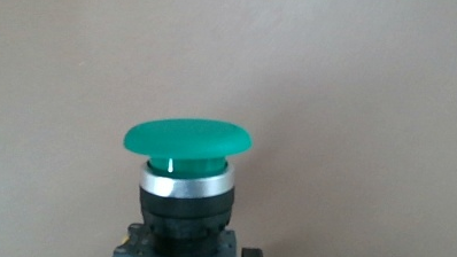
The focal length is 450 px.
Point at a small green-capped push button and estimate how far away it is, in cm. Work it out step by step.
Location: (185, 147)
Edges: (126, 148), (248, 148)
Apparent span = 248 - 126 = 122 px
Actual span ≈ 3.7 cm
Depth = focal length * actual span / apparent span = 450 * 3.7 / 122 = 13.6 cm
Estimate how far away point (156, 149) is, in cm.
13.1
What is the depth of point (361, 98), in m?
0.389
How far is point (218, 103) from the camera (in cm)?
40.4
